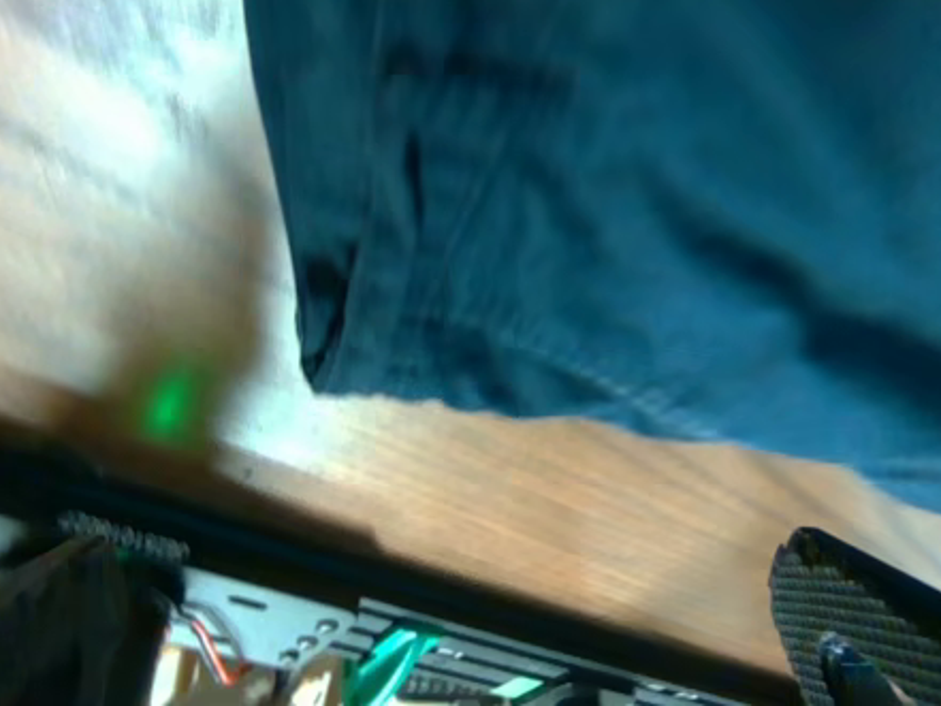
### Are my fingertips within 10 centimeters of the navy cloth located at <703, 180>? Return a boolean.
false

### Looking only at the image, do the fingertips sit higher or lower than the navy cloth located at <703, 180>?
lower

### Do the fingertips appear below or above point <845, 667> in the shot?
above

